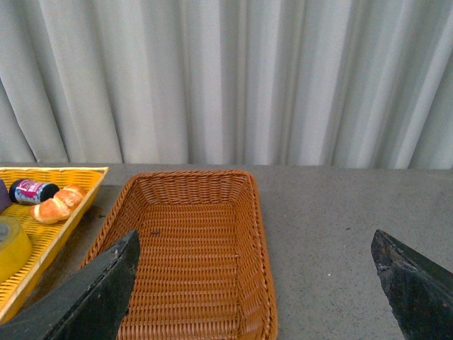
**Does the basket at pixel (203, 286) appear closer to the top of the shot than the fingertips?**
no

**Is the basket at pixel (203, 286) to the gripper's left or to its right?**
left

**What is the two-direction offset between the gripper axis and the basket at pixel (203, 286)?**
left 4.1 cm, then down 26.4 cm

